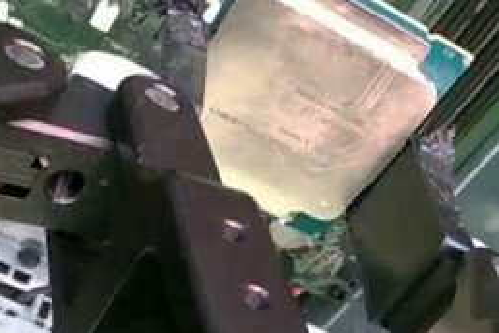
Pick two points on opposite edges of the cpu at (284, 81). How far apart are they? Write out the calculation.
True size ≈ 4.2 cm
Edge pixels: (210, 37), (398, 150)
Size in pixels = √((398 − 210)² + (150 − 37)²) = 219 px
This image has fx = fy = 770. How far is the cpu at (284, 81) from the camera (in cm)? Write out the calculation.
Distance from the camera = focal length × true size / size in pixels = 770 × 4.2 / 219 = 14.8 cm
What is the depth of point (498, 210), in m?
0.270
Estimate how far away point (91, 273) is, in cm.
10.1
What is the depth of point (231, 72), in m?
0.140
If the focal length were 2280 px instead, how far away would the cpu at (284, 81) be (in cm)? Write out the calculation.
Distance from the camera = focal length × true size / size in pixels = 2280 × 4.2 / 219 = 43.7 cm
